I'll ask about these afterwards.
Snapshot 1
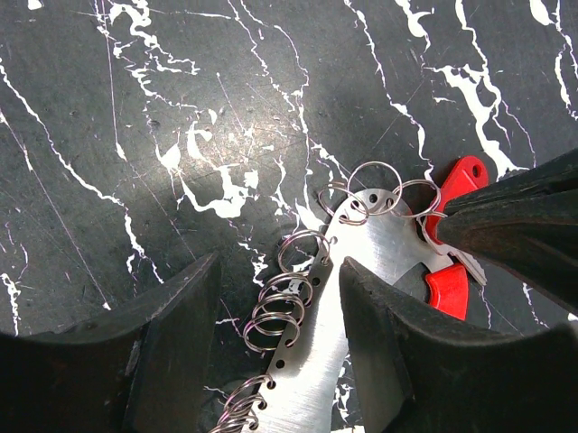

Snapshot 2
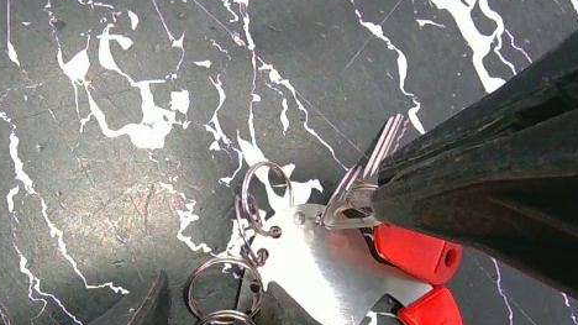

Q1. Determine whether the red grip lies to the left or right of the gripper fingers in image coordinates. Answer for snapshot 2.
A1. Right.

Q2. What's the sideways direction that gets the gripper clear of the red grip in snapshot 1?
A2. Left.

